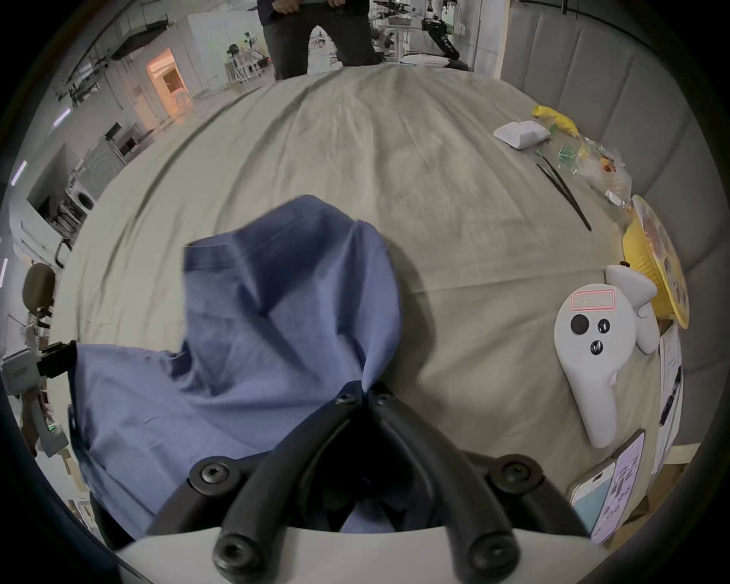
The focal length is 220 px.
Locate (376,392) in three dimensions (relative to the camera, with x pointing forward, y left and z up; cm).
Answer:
(9.3, -0.5, -4.6)

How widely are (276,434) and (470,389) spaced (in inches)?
4.65

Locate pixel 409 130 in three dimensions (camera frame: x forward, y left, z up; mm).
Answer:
(210, -54, 196)

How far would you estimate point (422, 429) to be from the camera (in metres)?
0.065

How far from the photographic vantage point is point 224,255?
13.4 cm

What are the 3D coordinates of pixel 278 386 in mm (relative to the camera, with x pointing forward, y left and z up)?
(111, 51, -54)

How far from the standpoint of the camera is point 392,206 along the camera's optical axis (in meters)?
0.162

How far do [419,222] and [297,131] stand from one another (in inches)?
8.72

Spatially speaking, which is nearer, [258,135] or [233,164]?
[233,164]

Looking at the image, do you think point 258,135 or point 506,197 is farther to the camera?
point 258,135

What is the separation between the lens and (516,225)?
151 millimetres

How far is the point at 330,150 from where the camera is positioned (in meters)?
0.200

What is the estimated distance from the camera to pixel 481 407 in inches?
4.14

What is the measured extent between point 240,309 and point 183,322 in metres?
0.066

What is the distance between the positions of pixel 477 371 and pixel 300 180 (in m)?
0.213

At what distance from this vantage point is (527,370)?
110mm

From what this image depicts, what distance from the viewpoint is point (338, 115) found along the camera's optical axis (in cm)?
23.9

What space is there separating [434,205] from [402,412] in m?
0.152

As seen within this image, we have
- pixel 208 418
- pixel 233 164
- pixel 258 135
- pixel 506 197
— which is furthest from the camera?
pixel 258 135

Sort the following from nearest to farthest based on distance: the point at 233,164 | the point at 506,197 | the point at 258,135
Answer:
the point at 506,197, the point at 233,164, the point at 258,135

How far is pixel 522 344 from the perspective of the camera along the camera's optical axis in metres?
0.116

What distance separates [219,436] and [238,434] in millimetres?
20
